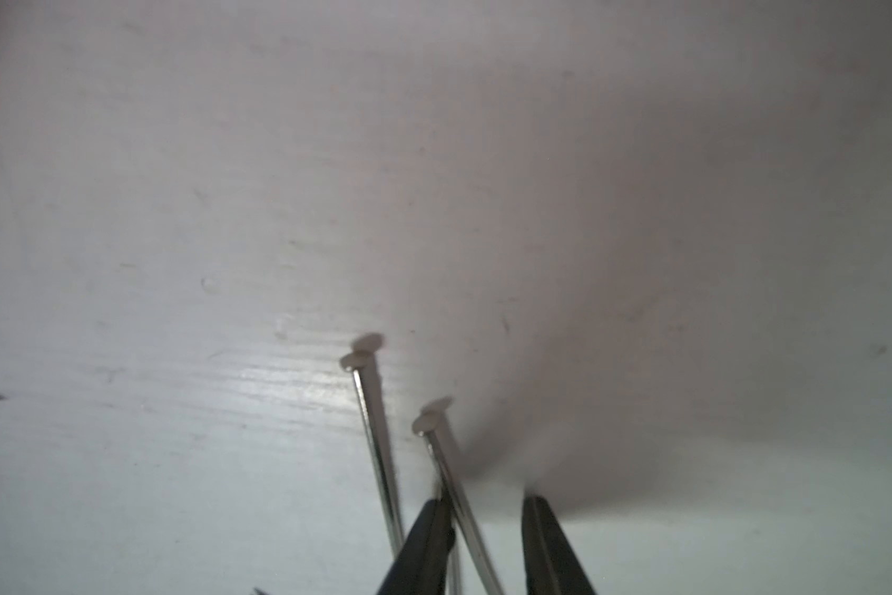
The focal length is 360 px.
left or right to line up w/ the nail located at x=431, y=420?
In this image, the nail located at x=431, y=420 sits on the gripper's left.
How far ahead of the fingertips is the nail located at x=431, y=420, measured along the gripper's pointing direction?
Along the tool axis, the nail located at x=431, y=420 sits beyond the tool tip by 0.005 meters.
